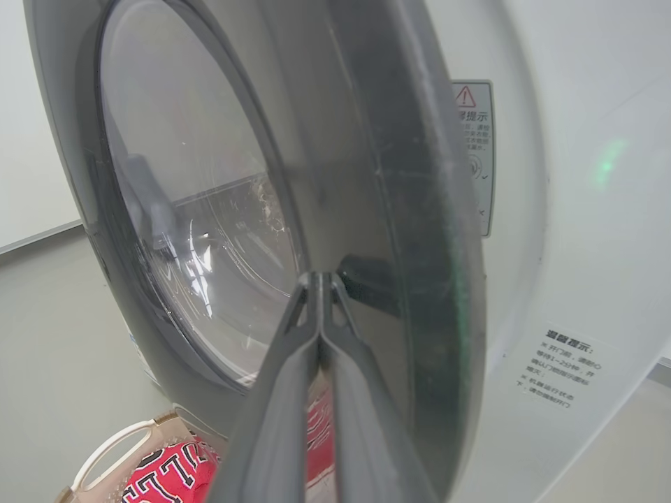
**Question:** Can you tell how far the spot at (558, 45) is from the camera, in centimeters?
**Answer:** 13.3 cm from the camera.

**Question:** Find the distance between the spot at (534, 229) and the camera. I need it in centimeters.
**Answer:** It's roughly 17.4 cm from the lens.

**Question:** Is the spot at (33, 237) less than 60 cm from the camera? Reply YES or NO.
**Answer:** NO

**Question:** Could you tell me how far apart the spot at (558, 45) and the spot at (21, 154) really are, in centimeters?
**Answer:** Straight line: 109.5 cm.

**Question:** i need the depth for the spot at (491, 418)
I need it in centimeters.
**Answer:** Close to 22.0 cm.

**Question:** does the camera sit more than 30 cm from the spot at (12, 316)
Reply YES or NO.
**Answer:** YES

